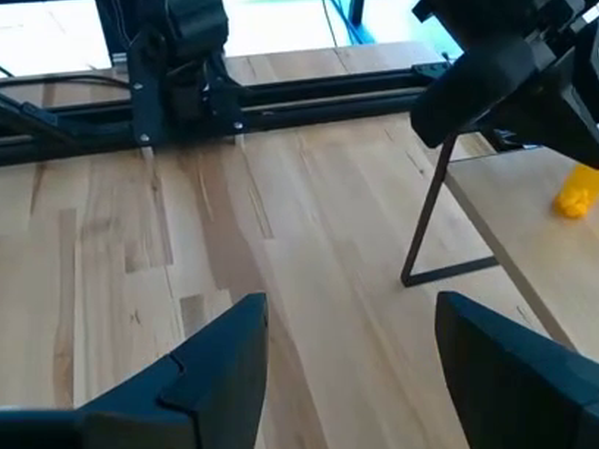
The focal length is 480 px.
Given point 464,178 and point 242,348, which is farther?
point 464,178

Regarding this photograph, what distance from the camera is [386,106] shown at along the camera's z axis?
2.098 feet

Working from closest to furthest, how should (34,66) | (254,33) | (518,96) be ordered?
(518,96) < (34,66) < (254,33)

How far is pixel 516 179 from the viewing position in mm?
339

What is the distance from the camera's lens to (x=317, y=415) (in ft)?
1.20

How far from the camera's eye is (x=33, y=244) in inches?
18.33

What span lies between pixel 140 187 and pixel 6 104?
15.2 centimetres

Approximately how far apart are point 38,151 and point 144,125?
120mm

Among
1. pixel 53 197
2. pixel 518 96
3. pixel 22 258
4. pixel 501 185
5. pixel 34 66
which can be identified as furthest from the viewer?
pixel 34 66

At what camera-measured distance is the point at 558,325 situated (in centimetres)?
25.8

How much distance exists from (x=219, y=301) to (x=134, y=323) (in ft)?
0.24

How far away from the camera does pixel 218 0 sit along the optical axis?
1.585 feet

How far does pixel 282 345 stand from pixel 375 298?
9.8 cm

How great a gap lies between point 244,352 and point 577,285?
0.26 m

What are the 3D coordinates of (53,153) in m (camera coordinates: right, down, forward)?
(-0.278, -0.080, 0.547)

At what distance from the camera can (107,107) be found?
0.58 m

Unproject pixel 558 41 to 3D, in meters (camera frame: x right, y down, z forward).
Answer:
(0.152, -0.107, 0.273)

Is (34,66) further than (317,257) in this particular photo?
Yes

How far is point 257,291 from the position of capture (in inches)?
17.34

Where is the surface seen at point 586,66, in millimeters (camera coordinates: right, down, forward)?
(174, -96, 283)

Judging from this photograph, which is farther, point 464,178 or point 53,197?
point 53,197

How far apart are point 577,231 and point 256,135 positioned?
39.4cm

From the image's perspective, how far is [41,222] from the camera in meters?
0.49
